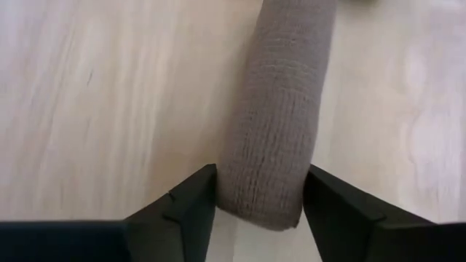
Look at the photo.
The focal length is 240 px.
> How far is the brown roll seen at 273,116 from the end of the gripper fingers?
3 centimeters
